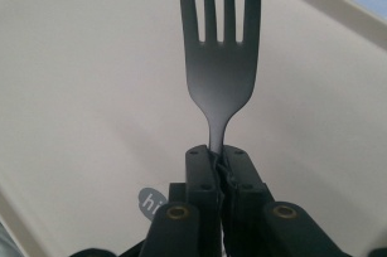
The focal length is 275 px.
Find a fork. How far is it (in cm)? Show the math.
Pixel: (222, 70)
Opposite edges: (187, 76), (255, 76)
Apparent size = 255 − 187 = 68 px
Actual size ≈ 2.4 cm
Depth = focal length × actual size ÷ apparent size = 275 × 2.4 ÷ 68 = 9.7 cm
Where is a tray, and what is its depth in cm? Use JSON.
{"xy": [50, 126], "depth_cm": 21.5}
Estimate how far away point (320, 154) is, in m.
0.17
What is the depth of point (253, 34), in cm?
9.7
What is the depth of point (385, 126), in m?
0.16
